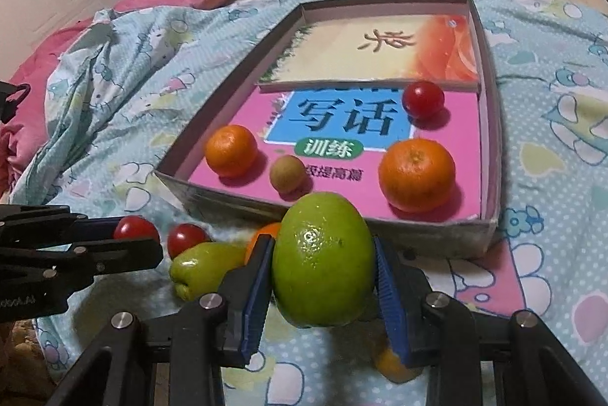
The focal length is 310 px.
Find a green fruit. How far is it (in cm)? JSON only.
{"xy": [324, 253], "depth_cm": 9.9}
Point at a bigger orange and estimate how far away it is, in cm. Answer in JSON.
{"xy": [416, 170], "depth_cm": 14.5}
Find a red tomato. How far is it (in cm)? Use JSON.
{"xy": [423, 99], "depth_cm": 19.8}
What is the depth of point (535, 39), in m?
0.254
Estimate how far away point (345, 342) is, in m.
0.139
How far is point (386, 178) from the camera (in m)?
0.154
